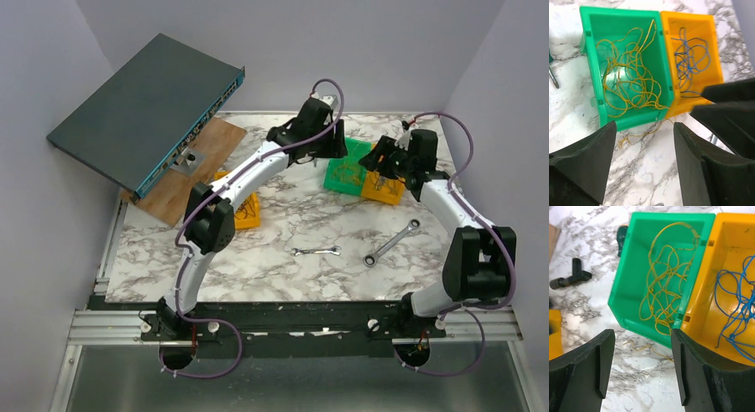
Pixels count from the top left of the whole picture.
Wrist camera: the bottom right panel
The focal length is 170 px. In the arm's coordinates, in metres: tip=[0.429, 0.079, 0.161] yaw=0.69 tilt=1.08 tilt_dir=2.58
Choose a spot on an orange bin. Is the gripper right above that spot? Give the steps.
Orange bin: at (734, 249)
Where the gripper would land: (689, 330)
Offset right in the image ≈ 0.073 m
Offset up in the image ≈ 0.115 m
Image right, in the arm's axes = (cos(yaw), sin(yaw)) = (cos(0.69), sin(0.69)) = (0.771, 0.637)
Image up, in the arm's axes = (-sin(yaw), cos(yaw)) = (-0.637, 0.771)
Move = offset right * image right + offset up * image up = 0.073 * (0.771, 0.637) + 0.115 * (-0.637, 0.771) = (-0.017, 0.135) m
Goal = tip + move = (0.429, 0.079) + (-0.017, 0.135) = (0.412, 0.214) m
Length of the move = sqrt((-0.017)^2 + 0.135^2) = 0.136 m
Lined up (within 0.02 m)? 0.136 >= 0.02, so no
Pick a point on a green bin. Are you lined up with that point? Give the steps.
Green bin: at (626, 291)
Where the gripper would land: (689, 330)
Offset right in the image ≈ -0.083 m
Offset up in the image ≈ 0.063 m
Image right, in the arm's axes = (cos(yaw), sin(yaw)) = (cos(0.69), sin(0.69)) = (0.771, 0.637)
Image up, in the arm's axes = (-sin(yaw), cos(yaw)) = (-0.637, 0.771)
Move = offset right * image right + offset up * image up = -0.083 * (0.771, 0.637) + 0.063 * (-0.637, 0.771) = (-0.104, -0.004) m
Goal = tip + move = (0.429, 0.079) + (-0.104, -0.004) = (0.325, 0.075) m
Length of the move = sqrt((-0.104)^2 + (-0.004)^2) = 0.104 m
Lined up (within 0.02 m)? 0.104 >= 0.02, so no
